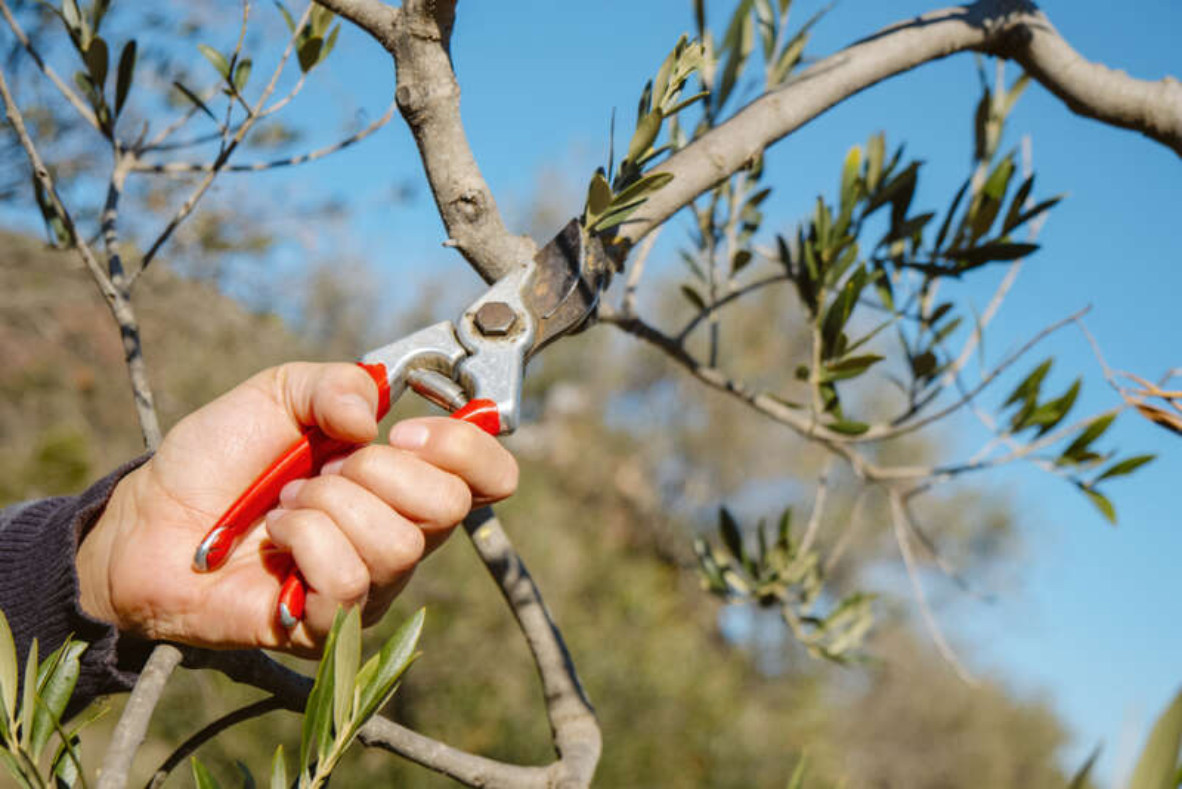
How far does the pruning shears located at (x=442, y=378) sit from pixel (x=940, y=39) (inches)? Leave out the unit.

11.7

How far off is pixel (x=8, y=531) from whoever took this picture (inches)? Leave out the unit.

18.3

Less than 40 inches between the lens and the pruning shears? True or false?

true

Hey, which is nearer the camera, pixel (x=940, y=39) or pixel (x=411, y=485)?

pixel (x=411, y=485)

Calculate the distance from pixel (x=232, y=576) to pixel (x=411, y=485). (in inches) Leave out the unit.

3.6

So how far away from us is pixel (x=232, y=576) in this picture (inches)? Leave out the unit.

16.6

